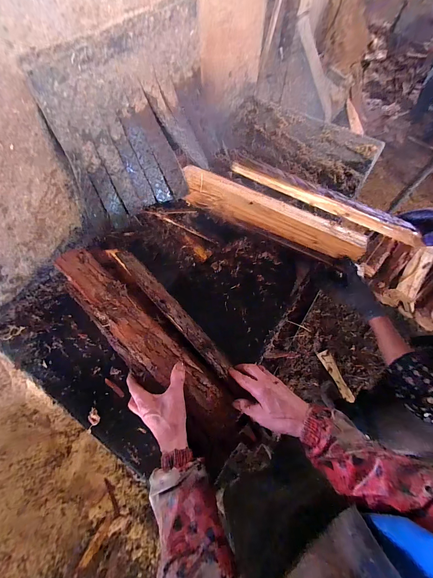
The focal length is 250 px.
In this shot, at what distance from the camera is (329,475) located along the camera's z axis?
36.5 centimetres

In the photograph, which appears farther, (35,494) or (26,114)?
(35,494)

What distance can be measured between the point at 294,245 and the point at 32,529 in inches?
59.89

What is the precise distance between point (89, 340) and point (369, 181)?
2.137 m

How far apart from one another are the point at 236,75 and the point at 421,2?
1.663m

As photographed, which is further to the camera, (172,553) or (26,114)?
(26,114)

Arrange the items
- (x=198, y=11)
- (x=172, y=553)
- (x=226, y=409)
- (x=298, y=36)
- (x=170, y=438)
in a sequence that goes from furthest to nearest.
(x=298, y=36) → (x=198, y=11) → (x=226, y=409) → (x=170, y=438) → (x=172, y=553)

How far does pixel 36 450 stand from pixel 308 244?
147.3cm

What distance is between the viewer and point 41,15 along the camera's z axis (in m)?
0.350

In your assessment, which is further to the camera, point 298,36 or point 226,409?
point 298,36

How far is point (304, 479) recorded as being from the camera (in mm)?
496

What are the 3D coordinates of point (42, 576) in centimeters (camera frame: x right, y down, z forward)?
(-67.0, 110.4, 95.7)

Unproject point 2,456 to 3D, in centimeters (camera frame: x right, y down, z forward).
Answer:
(-97.3, 75.8, 113.1)

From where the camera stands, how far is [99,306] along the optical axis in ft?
1.599

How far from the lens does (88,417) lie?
47.5 centimetres

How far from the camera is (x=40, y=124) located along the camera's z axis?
0.419m

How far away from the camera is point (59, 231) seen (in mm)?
557

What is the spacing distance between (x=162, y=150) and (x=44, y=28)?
264mm

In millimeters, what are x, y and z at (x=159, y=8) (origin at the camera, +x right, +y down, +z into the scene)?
(-110, -535, 476)

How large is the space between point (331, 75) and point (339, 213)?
72.59 inches

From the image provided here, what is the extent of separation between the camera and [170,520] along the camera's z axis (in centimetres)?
32.2

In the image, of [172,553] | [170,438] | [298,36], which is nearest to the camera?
[172,553]

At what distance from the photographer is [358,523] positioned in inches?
11.28
